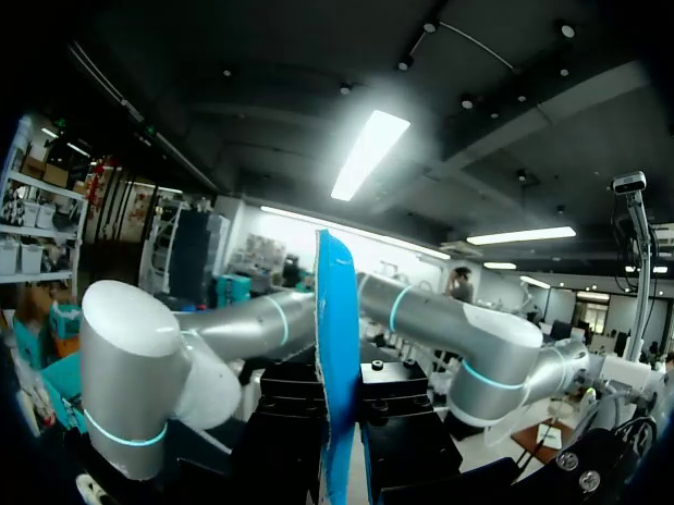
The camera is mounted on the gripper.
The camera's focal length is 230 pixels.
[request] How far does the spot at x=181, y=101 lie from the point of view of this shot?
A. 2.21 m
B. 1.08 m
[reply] A.
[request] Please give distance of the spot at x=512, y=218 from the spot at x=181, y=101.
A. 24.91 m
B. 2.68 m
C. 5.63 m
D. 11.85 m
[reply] C.
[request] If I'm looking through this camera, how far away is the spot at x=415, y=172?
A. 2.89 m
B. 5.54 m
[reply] A.
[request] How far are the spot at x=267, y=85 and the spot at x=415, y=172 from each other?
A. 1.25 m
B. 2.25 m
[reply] B.
